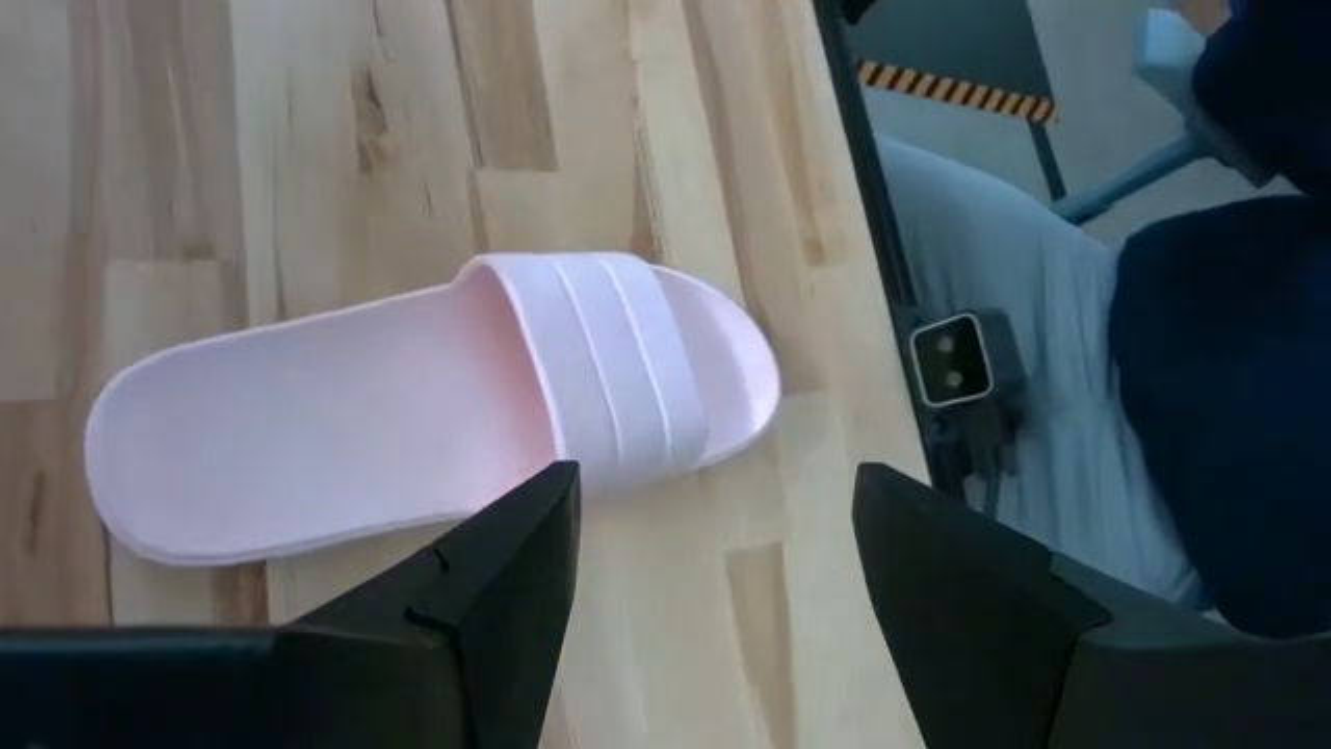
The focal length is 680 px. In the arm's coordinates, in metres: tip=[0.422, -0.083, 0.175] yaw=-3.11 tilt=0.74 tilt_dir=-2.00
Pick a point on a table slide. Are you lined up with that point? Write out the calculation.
Table slide: at (437, 427)
Going straight down, the gripper lands at: (521, 553)
Error right in the picture ≈ -0.041 m
Error up in the picture ≈ 0.043 m
Picture right, in the arm's axes = (cos(yaw), sin(yaw)) = (cos(-3.11), sin(-3.11)) = (-1.000, -0.032)
Picture up, in the arm's axes = (-sin(yaw), cos(yaw)) = (0.032, -1.000)
Move = error right · picture right + error up · picture up = -0.041 · (-1.000, -0.032) + 0.043 · (0.032, -1.000) = (0.042, -0.042) m
New position = tip + move = (0.422, -0.083) + (0.042, -0.042) = (0.464, -0.125) m
Length of the move = √(0.042² + (-0.042)²) = 0.059 m
Lined up (within 0.02 m)? 0.059 ≥ 0.02, so no
